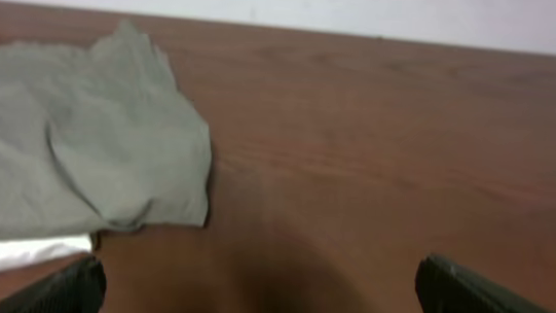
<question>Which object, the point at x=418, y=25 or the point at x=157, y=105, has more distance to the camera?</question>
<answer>the point at x=418, y=25</answer>
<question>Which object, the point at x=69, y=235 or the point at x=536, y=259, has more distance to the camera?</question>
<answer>the point at x=536, y=259</answer>
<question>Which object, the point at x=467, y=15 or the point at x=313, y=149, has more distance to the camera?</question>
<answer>the point at x=467, y=15</answer>
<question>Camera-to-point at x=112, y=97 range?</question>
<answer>around 29.0 centimetres</answer>
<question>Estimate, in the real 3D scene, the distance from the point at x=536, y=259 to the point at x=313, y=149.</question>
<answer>around 21.7 centimetres</answer>
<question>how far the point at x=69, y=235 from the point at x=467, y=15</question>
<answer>around 63.5 centimetres</answer>
